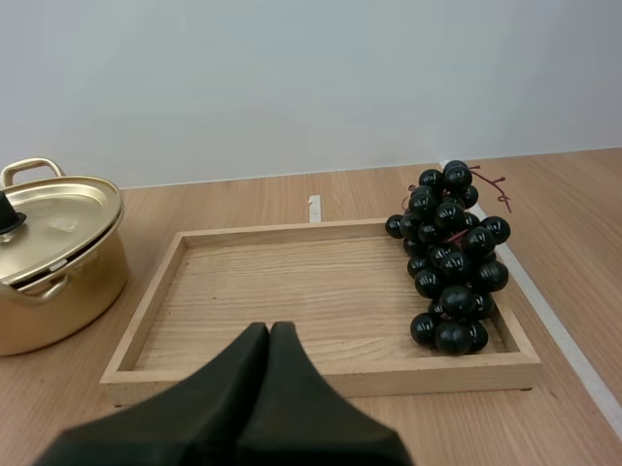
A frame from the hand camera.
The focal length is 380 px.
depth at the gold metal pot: 0.250 m.
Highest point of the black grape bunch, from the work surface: 0.077 m.
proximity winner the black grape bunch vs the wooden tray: The black grape bunch.
